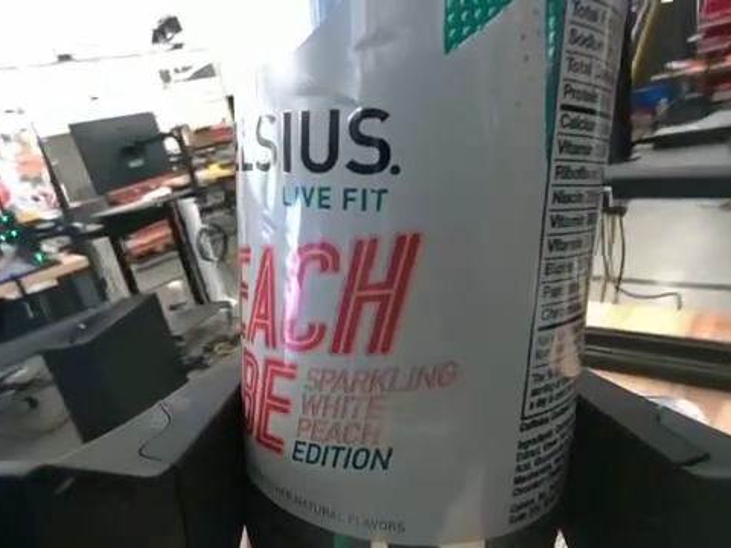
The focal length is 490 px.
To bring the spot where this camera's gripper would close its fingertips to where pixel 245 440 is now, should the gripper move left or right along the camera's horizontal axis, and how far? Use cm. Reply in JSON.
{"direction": "left", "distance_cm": 2.6}

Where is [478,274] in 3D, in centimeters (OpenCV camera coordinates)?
(1.4, 0.0, 6.2)

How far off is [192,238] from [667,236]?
304.5cm

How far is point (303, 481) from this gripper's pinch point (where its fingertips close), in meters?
0.04

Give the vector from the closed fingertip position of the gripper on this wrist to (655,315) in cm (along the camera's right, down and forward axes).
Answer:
(38.6, 3.7, 56.7)

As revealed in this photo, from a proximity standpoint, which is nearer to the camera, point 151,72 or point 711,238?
point 711,238

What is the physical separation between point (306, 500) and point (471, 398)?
2.8 cm

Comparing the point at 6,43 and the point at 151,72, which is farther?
the point at 151,72

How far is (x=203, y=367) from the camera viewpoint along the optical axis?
279.8cm

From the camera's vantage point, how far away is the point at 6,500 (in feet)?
0.11

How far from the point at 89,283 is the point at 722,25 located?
6527mm

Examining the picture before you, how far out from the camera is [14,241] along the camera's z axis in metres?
2.54

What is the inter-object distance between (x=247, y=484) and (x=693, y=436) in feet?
0.22

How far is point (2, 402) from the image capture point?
245.7 centimetres

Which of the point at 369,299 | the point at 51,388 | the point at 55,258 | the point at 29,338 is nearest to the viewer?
the point at 369,299

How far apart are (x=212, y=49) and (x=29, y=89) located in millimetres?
1897

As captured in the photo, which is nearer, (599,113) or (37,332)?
(599,113)

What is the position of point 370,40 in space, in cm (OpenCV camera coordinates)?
(0.1, -2.7, 5.7)

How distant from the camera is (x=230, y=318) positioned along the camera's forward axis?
3376 mm

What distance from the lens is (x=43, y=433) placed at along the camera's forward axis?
2473mm

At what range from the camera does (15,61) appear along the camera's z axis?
3995 mm

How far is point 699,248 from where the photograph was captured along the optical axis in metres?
2.83

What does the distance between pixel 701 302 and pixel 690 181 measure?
1.79m

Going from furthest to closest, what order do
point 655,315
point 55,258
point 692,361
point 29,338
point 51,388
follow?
point 51,388 → point 55,258 → point 29,338 → point 655,315 → point 692,361

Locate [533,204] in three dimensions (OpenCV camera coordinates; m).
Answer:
(0.021, -0.009, 0.062)

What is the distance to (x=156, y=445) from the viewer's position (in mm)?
61

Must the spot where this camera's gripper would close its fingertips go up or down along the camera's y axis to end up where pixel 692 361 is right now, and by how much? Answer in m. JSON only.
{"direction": "down", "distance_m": 0.078}
